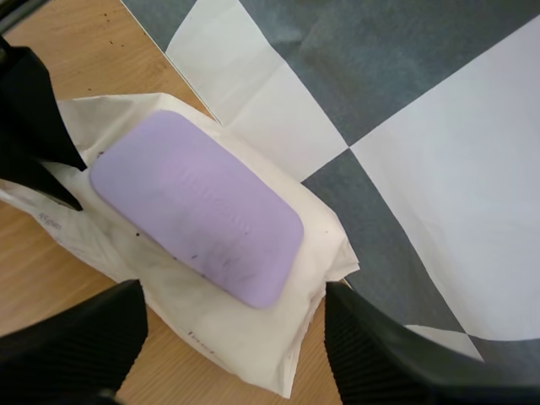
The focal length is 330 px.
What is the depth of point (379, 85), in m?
0.195
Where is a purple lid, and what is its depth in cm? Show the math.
Location: (165, 176)
Edge pixels: (121, 139), (288, 275)
Apparent span = √((288 − 121)² + (275 − 139)²) = 215 px
Physical span ≈ 11.3 cm
Distance from the camera = focal length × physical span ÷ apparent span = 330 × 11.3 ÷ 215 = 17.3 cm
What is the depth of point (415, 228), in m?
0.227
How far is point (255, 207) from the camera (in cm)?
18.4
